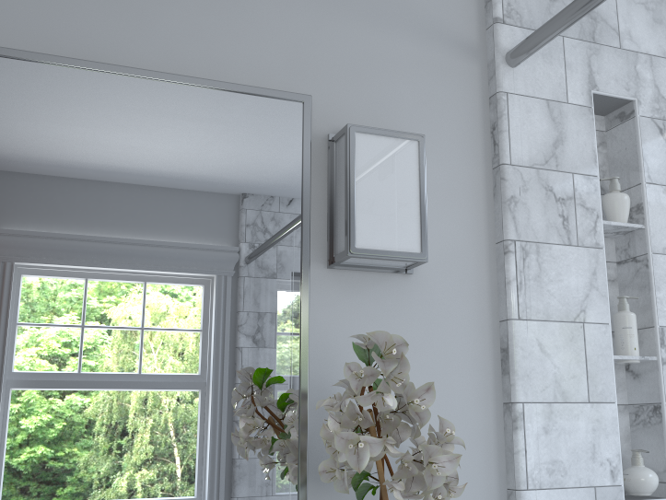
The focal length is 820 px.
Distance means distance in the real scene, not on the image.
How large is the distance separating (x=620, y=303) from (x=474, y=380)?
11.1 feet

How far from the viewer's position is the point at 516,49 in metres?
1.69

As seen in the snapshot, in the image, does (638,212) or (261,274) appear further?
(638,212)

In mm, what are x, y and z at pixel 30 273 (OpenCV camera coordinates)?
(-479, 38, 1333)

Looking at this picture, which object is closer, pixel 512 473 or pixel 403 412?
pixel 403 412

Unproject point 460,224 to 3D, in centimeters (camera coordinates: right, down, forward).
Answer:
(26, -5, 166)

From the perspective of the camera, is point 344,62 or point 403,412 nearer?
point 403,412

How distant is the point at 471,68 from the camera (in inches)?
68.7

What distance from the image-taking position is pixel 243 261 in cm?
146

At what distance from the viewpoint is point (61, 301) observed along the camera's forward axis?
1340 millimetres

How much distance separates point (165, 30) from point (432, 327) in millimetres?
752

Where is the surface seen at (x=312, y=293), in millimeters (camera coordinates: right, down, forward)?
(-37, 80, 1516)

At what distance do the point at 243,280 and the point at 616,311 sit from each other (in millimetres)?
3785

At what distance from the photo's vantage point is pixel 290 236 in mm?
1496

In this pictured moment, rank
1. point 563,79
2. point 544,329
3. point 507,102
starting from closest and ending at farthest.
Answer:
point 507,102
point 544,329
point 563,79

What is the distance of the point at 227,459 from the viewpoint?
1.38m

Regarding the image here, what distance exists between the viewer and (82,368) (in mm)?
1331

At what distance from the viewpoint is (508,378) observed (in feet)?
5.22

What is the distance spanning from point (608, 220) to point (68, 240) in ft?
13.8

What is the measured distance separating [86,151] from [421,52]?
721 millimetres

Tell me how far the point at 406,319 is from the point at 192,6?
72cm

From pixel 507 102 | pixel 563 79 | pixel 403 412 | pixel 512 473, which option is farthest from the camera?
pixel 563 79

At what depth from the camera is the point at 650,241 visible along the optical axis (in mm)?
4744
